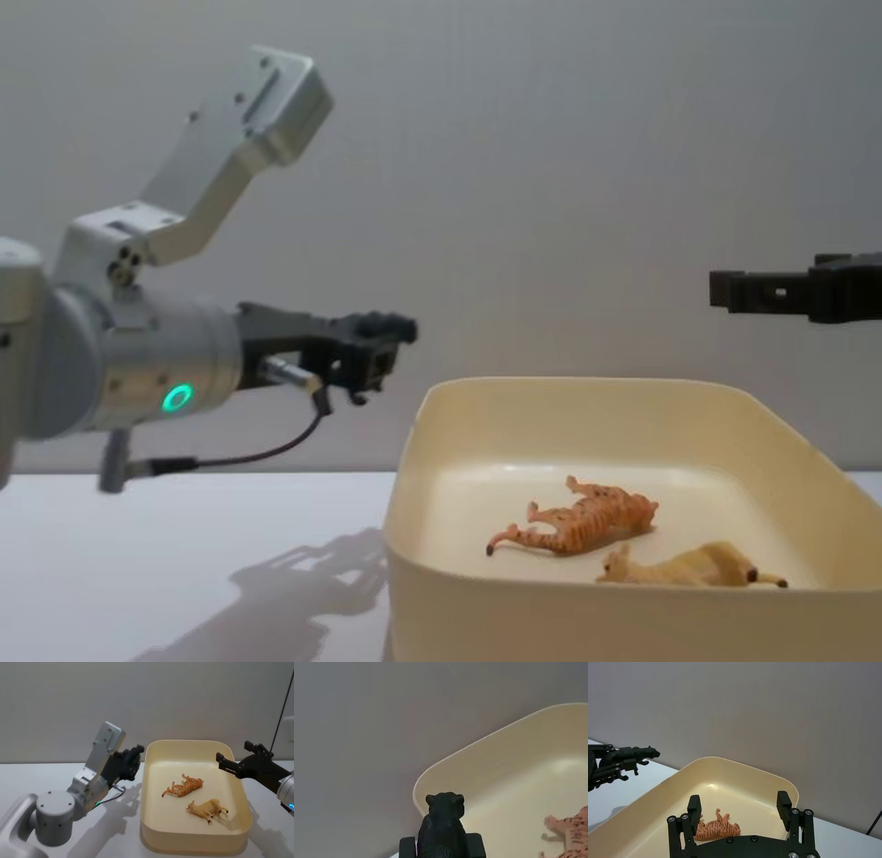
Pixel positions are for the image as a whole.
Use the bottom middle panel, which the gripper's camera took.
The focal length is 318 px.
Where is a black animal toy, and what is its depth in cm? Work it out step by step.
Location: (443, 823)
Opposite edges: (417, 854), (466, 851)
Size in pixels = √((466 - 417)² + (854 - 851)²) = 49 px
True size ≈ 2.5 cm
Distance = focal length · true size / size in pixels = 318 · 2.5 / 49 = 16.2 cm
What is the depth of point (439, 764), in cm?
32.5
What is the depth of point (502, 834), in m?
0.346
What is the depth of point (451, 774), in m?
0.338
